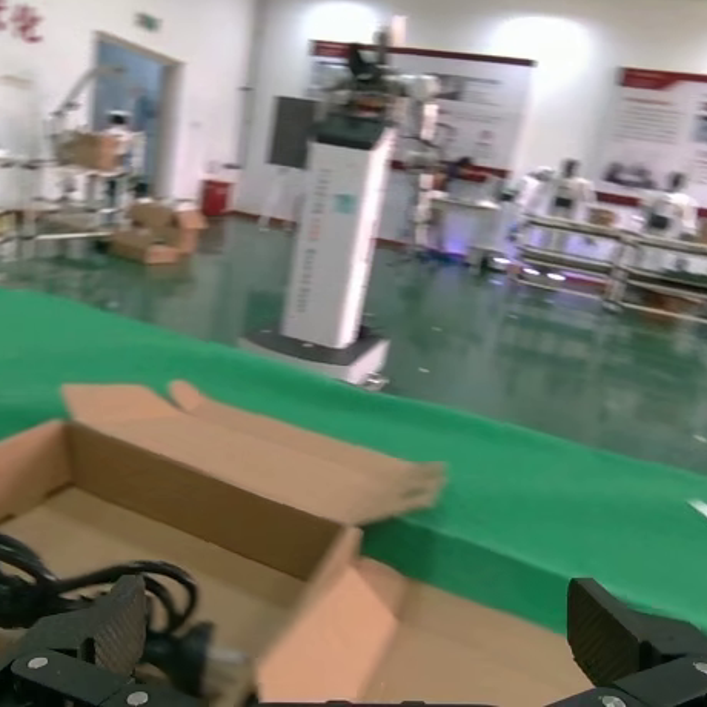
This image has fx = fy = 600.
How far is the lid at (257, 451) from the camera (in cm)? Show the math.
Actual span ≈ 31.0 cm
Endpoints: (63, 390), (428, 505)
Span in pixels = √((428 - 63)² + (505 - 390)²) = 383 px
Depth = focal length × actual span / span in pixels = 600 × 31.0 / 383 = 48.6 cm
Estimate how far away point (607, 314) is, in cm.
554.6
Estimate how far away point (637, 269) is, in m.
5.70
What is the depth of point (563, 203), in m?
6.00
